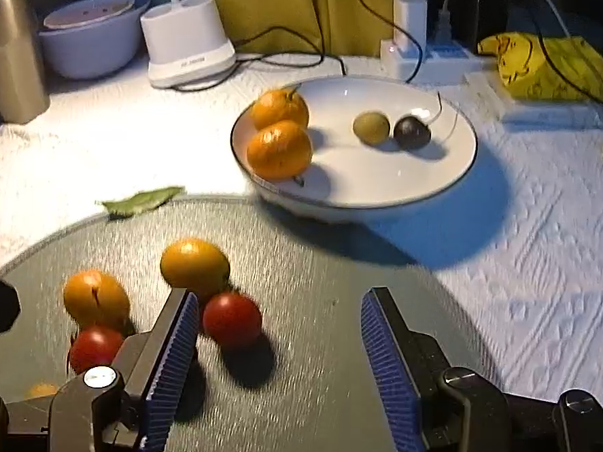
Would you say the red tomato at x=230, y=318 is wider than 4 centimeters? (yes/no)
no
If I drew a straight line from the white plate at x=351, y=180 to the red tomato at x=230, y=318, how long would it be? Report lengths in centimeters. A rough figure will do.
Somewhere around 14 centimeters.
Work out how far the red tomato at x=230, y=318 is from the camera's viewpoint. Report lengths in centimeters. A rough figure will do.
Maybe 18 centimeters.
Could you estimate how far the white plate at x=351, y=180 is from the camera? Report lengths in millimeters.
It's roughly 284 millimeters from the lens.
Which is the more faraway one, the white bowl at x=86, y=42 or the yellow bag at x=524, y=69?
The white bowl, it's more distant.
